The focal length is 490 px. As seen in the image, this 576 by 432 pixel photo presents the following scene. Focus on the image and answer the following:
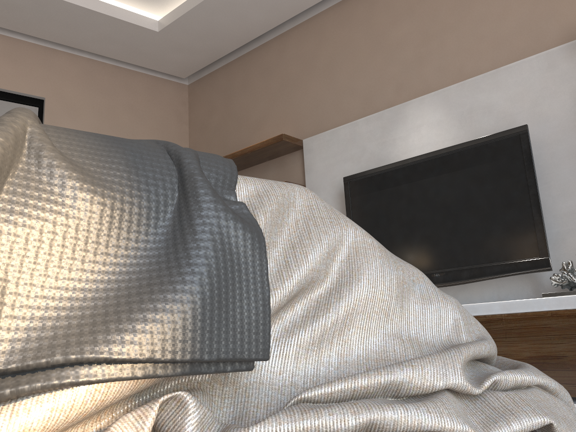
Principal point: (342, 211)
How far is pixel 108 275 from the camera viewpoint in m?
0.41

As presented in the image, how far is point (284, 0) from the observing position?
11.0 ft

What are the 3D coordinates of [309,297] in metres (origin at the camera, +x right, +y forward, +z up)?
(-0.04, 0.57, -0.10)

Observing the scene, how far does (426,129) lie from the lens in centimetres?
282

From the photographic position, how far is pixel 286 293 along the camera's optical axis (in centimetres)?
53

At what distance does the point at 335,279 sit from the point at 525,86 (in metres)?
2.25

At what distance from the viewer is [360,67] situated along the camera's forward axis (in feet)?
10.6

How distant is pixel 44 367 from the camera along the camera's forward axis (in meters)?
0.35

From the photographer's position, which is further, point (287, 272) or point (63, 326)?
point (287, 272)

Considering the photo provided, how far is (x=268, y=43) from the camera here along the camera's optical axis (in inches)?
150

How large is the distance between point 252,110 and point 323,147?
870mm

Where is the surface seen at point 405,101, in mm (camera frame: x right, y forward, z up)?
(383, 2986, 661)

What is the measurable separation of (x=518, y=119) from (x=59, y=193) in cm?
242

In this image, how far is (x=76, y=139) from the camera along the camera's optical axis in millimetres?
473

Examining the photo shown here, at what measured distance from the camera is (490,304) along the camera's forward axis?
6.79 ft

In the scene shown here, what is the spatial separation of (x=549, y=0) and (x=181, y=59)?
9.08 feet

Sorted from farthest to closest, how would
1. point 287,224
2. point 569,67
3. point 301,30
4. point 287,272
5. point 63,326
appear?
point 301,30 → point 569,67 → point 287,224 → point 287,272 → point 63,326

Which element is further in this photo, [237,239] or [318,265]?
[318,265]

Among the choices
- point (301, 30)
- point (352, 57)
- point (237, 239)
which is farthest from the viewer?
point (301, 30)

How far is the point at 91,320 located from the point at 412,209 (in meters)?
2.35

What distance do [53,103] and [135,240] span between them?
3.79 m

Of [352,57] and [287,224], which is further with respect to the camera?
[352,57]

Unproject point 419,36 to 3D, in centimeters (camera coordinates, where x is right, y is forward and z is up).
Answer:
(47, 298, 105)
